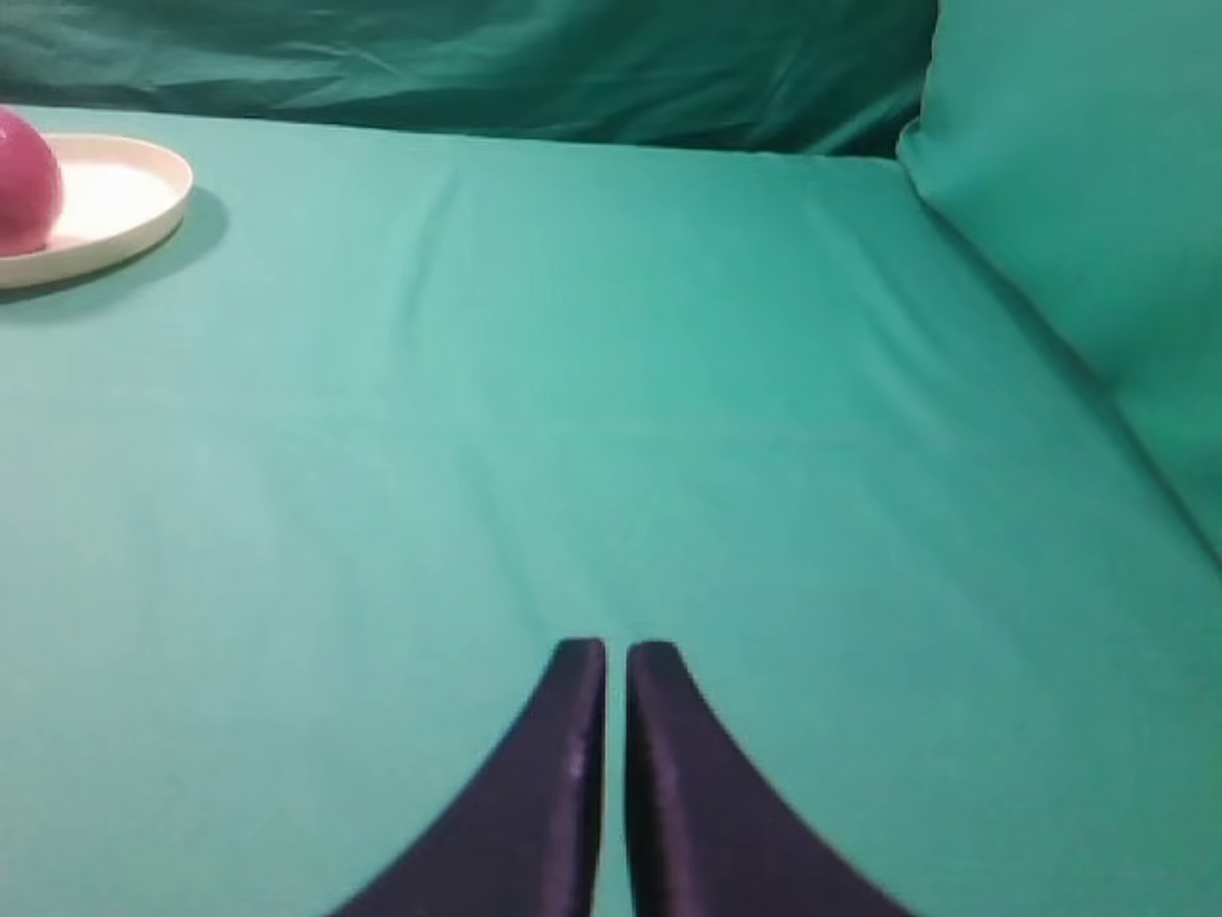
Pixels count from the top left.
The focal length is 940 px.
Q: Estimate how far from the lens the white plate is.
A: approximately 555 mm
